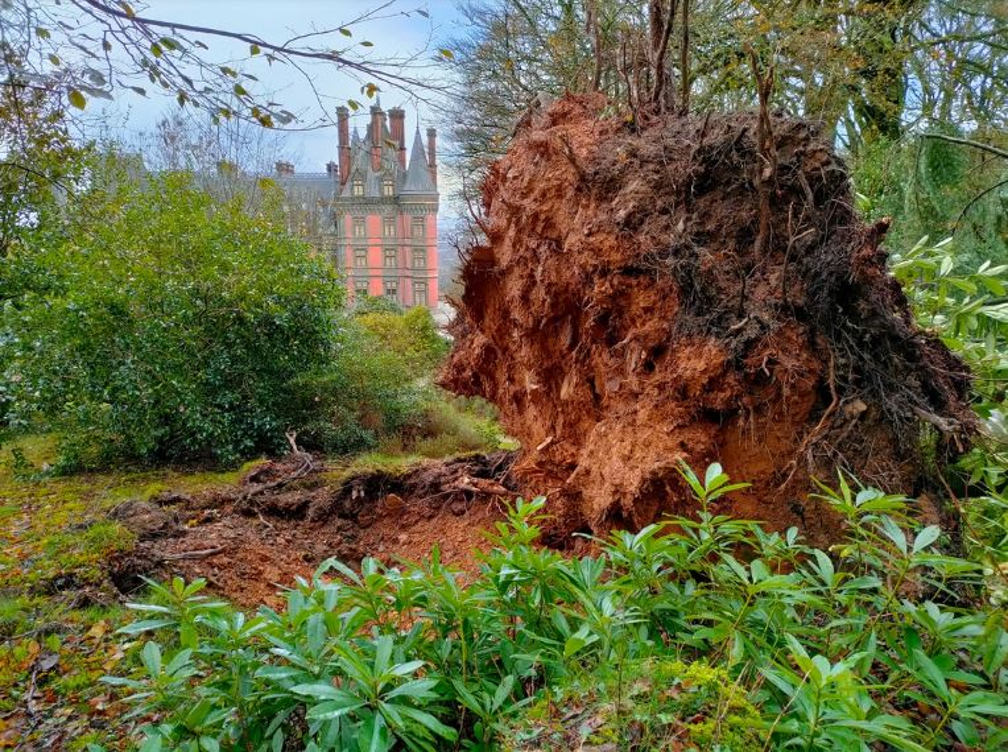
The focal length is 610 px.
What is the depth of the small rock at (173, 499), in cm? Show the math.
Edge pixels: (150, 498), (192, 498)
True size ≈ 37.9 cm
Size in the image = 192 − 150 = 42 px
Depth = focal length × true size / size in the image = 610 × 37.9 / 42 = 550.5 cm
